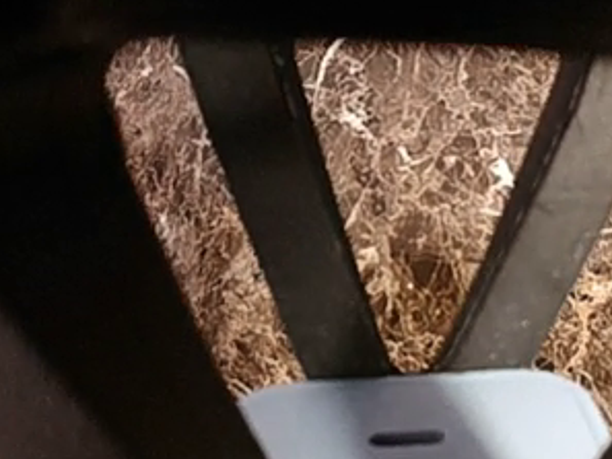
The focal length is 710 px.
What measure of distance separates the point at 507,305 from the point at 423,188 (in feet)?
0.94

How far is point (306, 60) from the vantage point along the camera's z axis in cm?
42.8

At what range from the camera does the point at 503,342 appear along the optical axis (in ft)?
0.29

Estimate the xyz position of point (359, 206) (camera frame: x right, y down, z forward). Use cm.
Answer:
(2.9, -1.2, 37.6)

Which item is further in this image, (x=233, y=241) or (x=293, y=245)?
(x=233, y=241)

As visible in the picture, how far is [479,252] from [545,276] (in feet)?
0.89

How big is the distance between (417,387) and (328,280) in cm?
1.8

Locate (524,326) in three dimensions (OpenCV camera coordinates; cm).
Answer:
(2.8, 1.3, 8.8)

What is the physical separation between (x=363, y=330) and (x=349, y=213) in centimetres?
28.7

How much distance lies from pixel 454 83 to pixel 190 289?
0.19 meters

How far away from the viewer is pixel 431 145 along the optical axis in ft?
1.25

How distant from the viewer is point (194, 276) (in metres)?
0.38

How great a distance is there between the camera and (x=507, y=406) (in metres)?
0.07

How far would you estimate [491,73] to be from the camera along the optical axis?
0.39m

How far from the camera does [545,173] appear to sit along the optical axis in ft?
0.27

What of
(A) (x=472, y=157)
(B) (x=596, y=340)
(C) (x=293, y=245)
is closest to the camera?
(C) (x=293, y=245)

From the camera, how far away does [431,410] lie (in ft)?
0.25

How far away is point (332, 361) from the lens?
0.305 feet

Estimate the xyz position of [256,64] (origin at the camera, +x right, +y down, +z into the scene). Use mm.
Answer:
(-6, -19, 81)

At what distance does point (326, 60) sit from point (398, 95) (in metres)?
0.05

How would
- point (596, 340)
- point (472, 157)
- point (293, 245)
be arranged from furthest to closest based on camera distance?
point (472, 157), point (596, 340), point (293, 245)
